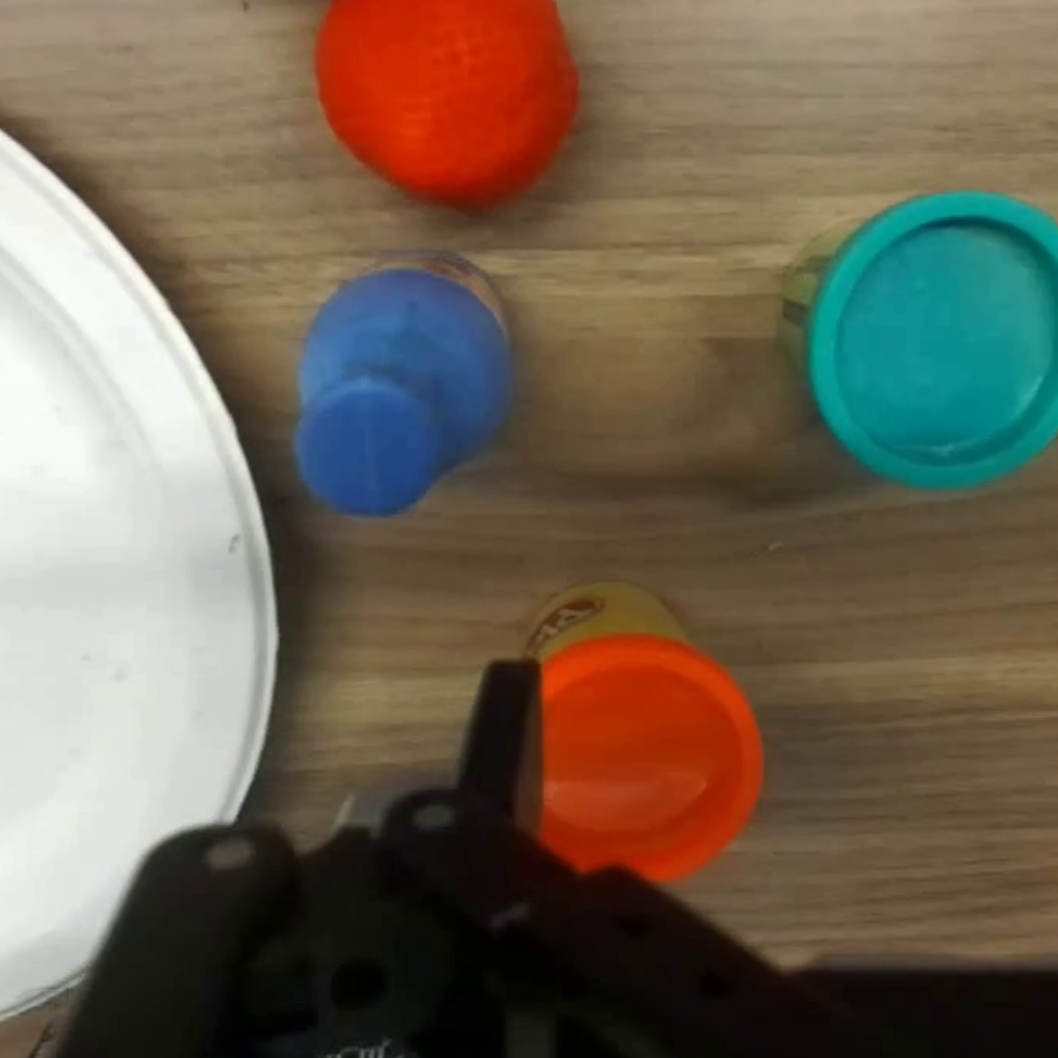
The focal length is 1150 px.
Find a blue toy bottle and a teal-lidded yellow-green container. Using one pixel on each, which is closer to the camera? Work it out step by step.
Blue toy bottle: at (419, 432), depth ≈ 13.4 cm
Teal-lidded yellow-green container: at (940, 294), depth ≈ 19.8 cm
Depths: 13.4 < 19.8
Closer: blue toy bottle
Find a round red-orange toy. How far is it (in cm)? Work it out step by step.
Pixel: (447, 67)
Edges: (319, 92), (577, 92)
Size in pixels = 577 − 319 = 258 px
Real size ≈ 4.4 cm
Distance = focal length × real size ÷ size in pixels = 1150 × 4.4 ÷ 258 = 19.6 cm
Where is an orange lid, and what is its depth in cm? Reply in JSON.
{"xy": [649, 724], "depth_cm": 21.1}
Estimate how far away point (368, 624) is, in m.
0.256
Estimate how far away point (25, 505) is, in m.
0.237
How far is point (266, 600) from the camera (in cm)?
22.9
